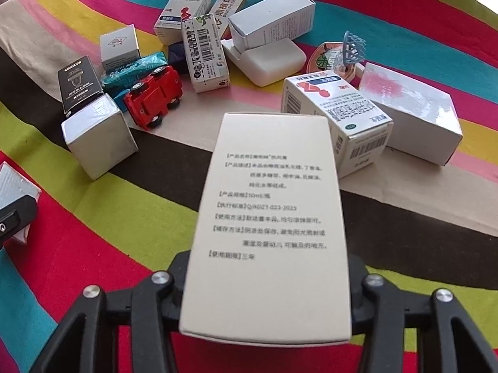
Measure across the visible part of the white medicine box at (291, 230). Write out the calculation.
Actual size ≈ 4.9 cm
Endpoints: (196, 225), (344, 233)
Apparent size = √((344 - 196)² + (233 - 225)²) = 148 px
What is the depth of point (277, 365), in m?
0.086
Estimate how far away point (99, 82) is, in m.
0.156
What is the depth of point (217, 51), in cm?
18.2
